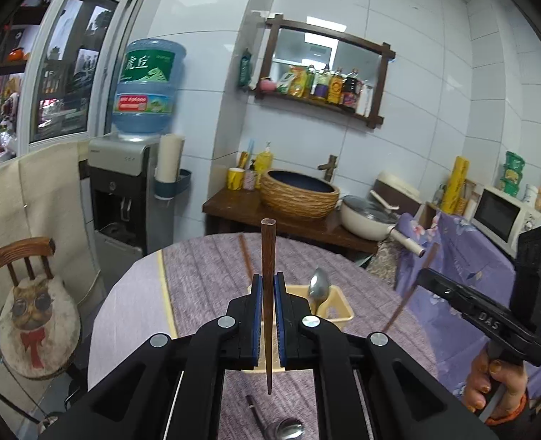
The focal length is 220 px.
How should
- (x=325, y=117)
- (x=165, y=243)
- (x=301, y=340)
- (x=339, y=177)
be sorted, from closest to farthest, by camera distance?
(x=301, y=340)
(x=165, y=243)
(x=325, y=117)
(x=339, y=177)

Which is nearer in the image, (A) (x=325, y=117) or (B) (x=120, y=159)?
(B) (x=120, y=159)

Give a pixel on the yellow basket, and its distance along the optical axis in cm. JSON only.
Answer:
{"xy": [338, 305], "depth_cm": 30.5}

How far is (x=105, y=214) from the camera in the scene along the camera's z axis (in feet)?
2.509

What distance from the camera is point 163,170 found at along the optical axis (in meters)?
0.698

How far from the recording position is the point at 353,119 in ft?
3.616

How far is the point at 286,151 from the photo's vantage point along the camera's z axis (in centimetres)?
122.0

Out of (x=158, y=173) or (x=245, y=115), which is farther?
(x=245, y=115)

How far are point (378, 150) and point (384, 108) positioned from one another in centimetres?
26.5

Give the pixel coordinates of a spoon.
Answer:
(285, 431)

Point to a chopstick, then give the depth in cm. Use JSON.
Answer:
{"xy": [268, 268], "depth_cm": 11.7}

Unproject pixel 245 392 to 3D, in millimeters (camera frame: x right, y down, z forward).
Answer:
(-39, 271, 264)

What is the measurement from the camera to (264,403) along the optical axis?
0.253 meters

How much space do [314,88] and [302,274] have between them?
37.21 inches

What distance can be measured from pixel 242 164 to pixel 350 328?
1.007 m

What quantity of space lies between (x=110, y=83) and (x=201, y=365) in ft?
3.630

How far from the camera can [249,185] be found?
3.864 ft

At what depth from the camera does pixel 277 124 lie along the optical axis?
3.831 feet

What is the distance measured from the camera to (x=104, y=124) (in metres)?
0.708

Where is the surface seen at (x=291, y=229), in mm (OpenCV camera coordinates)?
(84, 37, 884)
